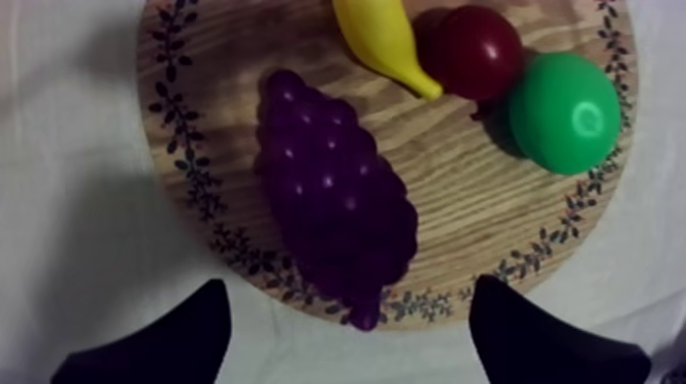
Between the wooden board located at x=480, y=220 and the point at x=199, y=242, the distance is 17.8 centimetres.
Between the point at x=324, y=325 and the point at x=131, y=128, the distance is 17.7 centimetres.
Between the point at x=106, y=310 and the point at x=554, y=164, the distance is 30.5 centimetres.
